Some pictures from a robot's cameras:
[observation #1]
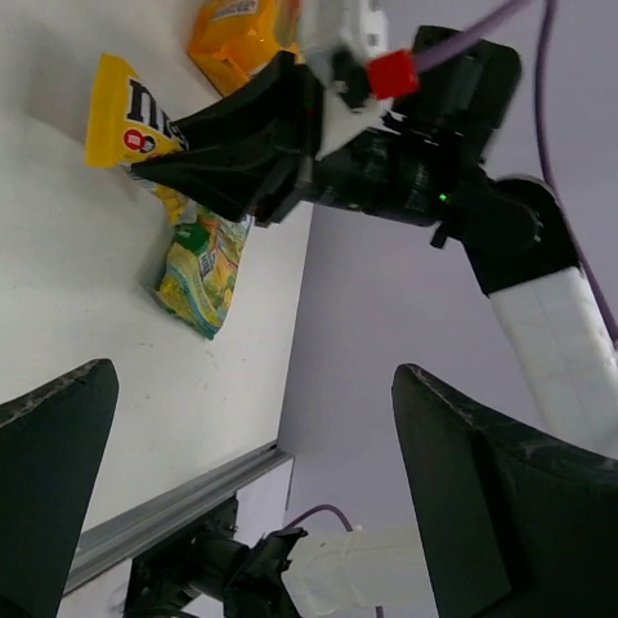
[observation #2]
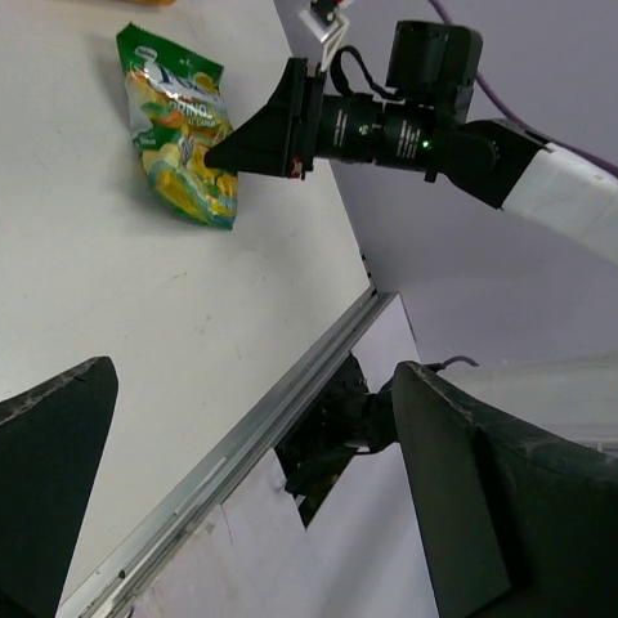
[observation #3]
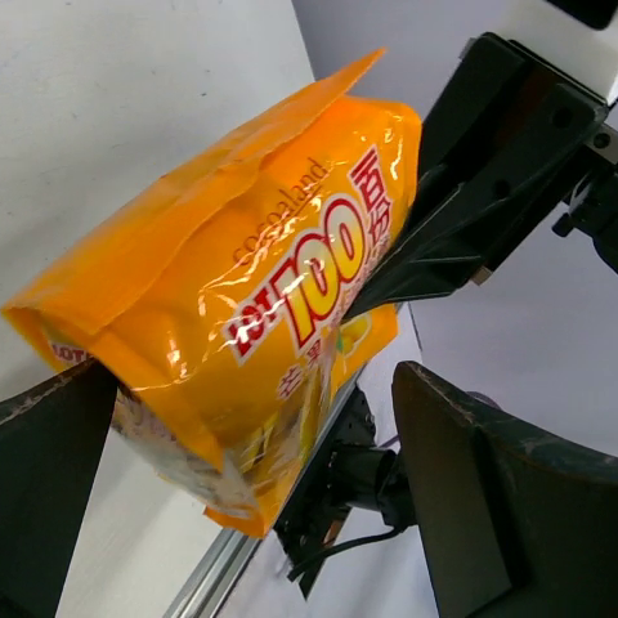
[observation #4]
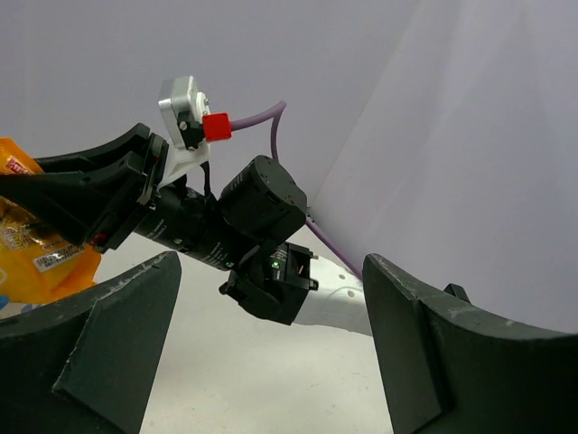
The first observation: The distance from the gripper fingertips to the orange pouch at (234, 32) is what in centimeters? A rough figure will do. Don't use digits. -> Thirty-five centimetres
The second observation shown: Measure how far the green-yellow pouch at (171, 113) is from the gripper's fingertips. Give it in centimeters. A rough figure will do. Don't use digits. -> Thirty-five centimetres
